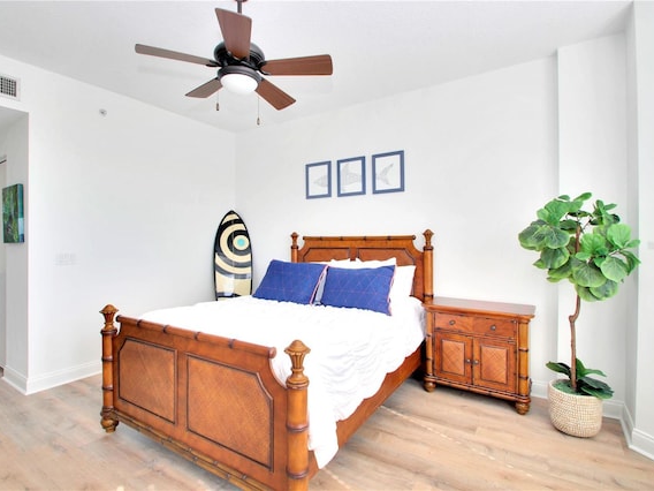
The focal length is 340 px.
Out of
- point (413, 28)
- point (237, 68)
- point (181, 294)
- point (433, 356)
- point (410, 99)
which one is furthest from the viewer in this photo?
point (181, 294)

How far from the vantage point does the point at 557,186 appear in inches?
111

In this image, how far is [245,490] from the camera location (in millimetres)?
1653

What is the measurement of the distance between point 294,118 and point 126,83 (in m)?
1.81

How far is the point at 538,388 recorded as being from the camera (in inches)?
114

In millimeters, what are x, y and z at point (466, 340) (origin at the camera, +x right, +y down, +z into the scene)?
(1123, 764, 2778)

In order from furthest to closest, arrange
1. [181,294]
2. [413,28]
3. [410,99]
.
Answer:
[181,294]
[410,99]
[413,28]

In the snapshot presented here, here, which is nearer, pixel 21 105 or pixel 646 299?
pixel 646 299

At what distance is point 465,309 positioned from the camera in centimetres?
276

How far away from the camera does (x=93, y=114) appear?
3.34 m

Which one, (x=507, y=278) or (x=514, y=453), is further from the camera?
(x=507, y=278)

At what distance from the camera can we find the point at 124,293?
3590 mm

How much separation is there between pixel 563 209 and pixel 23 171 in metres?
4.35

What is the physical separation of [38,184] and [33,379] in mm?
1708

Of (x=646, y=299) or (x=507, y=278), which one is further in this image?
(x=507, y=278)

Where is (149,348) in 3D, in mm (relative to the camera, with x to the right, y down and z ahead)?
(-1102, 637, 2094)

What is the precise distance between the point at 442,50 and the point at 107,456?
368 cm

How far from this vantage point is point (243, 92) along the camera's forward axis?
6.81ft

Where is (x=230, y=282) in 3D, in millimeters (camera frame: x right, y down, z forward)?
(-1256, 487, 4432)

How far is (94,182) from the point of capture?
11.0 ft

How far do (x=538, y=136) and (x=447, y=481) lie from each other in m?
2.69

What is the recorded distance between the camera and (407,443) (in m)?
2.20

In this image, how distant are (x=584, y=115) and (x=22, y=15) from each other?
4097 millimetres
